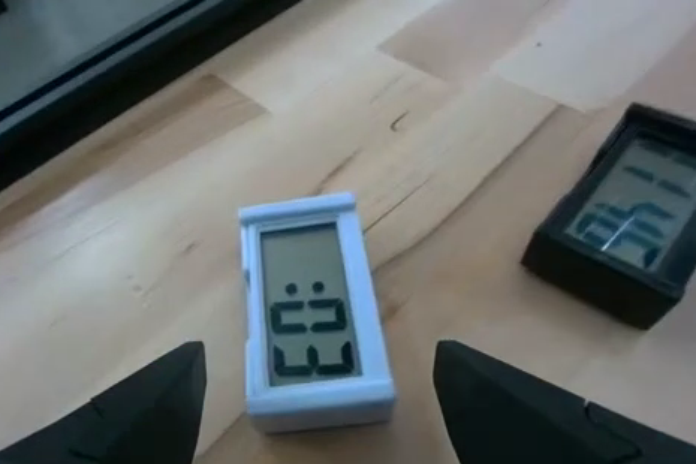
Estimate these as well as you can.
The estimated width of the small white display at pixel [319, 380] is 0.033m.
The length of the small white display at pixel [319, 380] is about 0.062m.
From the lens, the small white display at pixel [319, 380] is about 0.117m away.
